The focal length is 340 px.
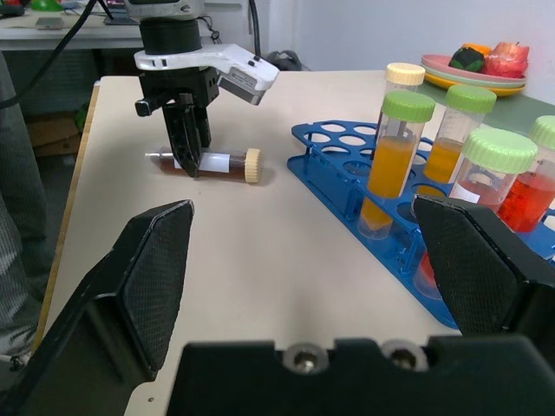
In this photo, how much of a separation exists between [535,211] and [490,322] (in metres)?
0.209

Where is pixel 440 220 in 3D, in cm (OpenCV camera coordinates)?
(4.2, 0.3, 8.7)

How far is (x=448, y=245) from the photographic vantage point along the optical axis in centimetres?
8.3

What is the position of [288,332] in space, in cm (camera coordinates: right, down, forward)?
(0.9, 7.7, 21.0)

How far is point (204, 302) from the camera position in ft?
0.739

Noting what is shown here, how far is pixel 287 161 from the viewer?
0.373m

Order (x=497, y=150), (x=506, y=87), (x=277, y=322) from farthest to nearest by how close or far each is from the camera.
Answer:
(x=506, y=87)
(x=277, y=322)
(x=497, y=150)

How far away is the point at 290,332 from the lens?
0.211 meters

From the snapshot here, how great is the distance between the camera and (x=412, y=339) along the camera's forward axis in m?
0.212

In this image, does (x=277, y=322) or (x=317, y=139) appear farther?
(x=317, y=139)

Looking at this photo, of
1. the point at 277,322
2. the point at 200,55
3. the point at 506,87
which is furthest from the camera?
the point at 506,87

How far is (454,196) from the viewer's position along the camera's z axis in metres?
0.197

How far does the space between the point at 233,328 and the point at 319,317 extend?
2.16 inches

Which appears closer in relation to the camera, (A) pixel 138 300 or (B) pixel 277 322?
(A) pixel 138 300

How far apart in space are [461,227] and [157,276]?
0.068m

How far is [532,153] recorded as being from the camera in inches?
6.84

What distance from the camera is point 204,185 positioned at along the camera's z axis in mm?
336

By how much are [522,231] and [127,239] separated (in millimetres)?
262

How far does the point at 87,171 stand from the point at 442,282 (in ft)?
1.167

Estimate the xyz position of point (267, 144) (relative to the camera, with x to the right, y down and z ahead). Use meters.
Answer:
(-0.007, -0.076, 0.416)

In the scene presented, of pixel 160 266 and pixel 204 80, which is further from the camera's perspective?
pixel 204 80

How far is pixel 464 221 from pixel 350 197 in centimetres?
21.4

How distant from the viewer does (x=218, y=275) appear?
0.244 m
